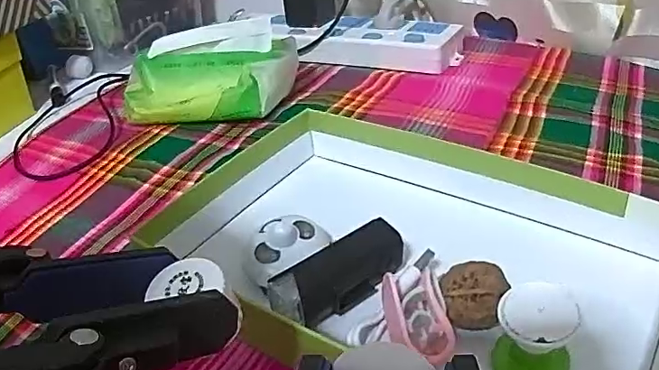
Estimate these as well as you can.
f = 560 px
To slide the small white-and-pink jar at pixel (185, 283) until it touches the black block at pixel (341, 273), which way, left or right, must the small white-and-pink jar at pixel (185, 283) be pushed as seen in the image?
Right
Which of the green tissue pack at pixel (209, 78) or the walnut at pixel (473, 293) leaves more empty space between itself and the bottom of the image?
The green tissue pack
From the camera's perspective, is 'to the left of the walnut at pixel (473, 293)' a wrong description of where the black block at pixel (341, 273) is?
No
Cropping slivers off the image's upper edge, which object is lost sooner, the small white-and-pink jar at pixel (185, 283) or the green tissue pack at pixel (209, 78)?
The green tissue pack
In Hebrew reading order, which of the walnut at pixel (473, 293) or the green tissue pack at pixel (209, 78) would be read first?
The walnut
